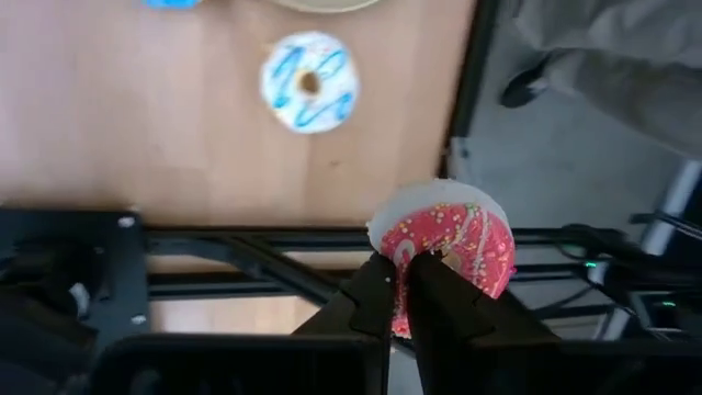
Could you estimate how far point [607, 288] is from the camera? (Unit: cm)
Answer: 42.0 cm.
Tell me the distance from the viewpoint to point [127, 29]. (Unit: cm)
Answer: 27.0 cm.
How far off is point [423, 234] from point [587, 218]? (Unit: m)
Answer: 1.797 m.
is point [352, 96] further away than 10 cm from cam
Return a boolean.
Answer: True
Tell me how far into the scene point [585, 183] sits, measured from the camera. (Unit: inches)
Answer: 58.5 in.
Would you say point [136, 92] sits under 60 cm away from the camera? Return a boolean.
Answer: True
